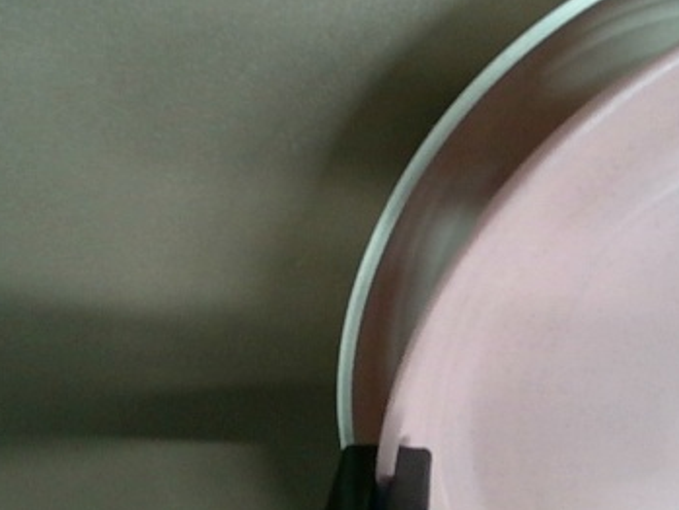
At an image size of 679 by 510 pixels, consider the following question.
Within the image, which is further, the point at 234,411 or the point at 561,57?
the point at 234,411

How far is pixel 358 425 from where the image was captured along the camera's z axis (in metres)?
0.172

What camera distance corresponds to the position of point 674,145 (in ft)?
0.496

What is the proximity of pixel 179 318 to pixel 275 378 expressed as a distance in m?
0.027

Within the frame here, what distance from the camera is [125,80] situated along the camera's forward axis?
149mm

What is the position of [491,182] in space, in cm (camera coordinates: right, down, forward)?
(3.3, -1.6, 16.3)

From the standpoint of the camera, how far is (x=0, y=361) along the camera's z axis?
0.544ft

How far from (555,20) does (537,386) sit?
82 mm

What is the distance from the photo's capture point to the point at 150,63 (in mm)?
148

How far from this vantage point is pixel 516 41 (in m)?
0.156

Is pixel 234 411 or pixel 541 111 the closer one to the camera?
pixel 541 111

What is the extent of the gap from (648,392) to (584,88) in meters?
0.077

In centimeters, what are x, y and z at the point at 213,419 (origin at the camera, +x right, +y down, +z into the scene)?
(-2.9, 3.8, 18.1)

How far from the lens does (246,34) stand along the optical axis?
0.149 m

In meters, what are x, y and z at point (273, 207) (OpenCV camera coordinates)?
(-0.014, -0.010, 0.164)

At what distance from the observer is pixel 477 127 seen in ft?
0.537

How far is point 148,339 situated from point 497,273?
0.077 metres

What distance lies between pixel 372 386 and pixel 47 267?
7.2cm

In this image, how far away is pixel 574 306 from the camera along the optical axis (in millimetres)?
166

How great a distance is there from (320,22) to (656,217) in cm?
8.4
